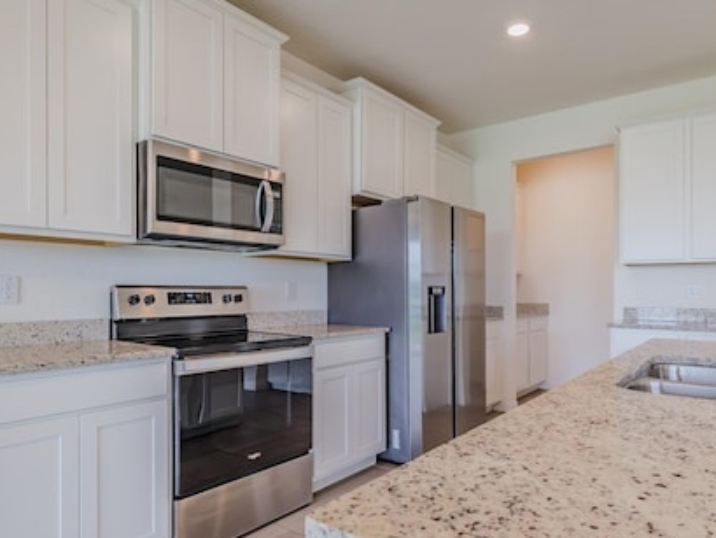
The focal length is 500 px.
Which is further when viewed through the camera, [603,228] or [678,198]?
[603,228]

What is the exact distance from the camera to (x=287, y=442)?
2497mm

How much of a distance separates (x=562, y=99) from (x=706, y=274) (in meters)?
1.75

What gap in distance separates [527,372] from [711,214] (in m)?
2.30

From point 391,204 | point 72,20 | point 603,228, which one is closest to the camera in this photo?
point 72,20

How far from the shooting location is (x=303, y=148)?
308 centimetres

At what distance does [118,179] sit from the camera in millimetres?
2222

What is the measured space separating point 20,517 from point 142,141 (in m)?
1.50

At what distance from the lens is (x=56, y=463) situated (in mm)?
1759

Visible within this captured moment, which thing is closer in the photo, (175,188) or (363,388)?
(175,188)

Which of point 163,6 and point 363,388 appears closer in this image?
point 163,6

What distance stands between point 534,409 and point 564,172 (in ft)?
16.9

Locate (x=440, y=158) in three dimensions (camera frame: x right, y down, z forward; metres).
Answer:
(0.72, -0.94, 4.31)

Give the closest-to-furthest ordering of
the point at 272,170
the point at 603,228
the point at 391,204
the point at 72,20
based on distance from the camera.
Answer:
the point at 72,20
the point at 272,170
the point at 391,204
the point at 603,228

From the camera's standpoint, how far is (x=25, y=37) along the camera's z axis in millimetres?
2003

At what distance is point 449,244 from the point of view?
11.1ft

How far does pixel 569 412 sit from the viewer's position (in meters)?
0.96

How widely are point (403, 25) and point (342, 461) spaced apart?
2.57 metres

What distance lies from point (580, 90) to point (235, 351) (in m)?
3.26

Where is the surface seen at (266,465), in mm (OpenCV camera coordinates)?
(-431, 948, 2385)

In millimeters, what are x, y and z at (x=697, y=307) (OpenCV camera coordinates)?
(2512, 285, 3480)

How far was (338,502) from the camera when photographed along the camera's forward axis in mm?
573

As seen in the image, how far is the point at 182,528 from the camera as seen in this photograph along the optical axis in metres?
2.06
